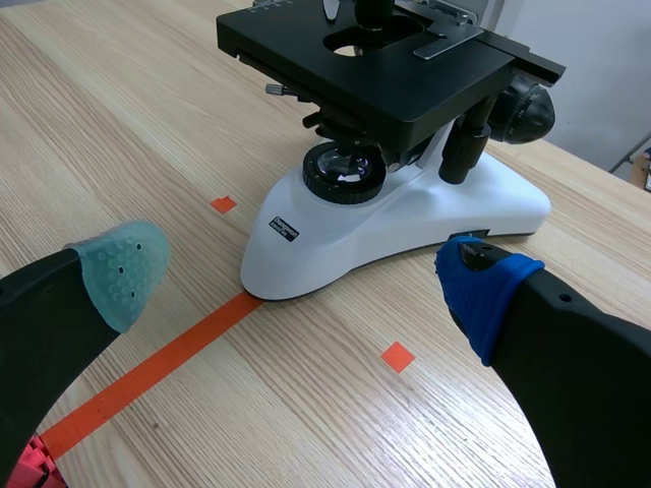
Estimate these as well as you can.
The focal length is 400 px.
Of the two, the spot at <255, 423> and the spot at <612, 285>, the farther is the spot at <612, 285>.
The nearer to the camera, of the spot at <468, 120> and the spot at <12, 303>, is the spot at <12, 303>.
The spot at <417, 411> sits 28.0 cm from the camera.
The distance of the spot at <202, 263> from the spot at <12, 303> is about 27.3 cm.
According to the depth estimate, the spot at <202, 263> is 34.1 cm from the camera.
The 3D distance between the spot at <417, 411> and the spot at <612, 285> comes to 24.5 cm.
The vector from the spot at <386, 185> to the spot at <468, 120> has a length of 7.9 cm.
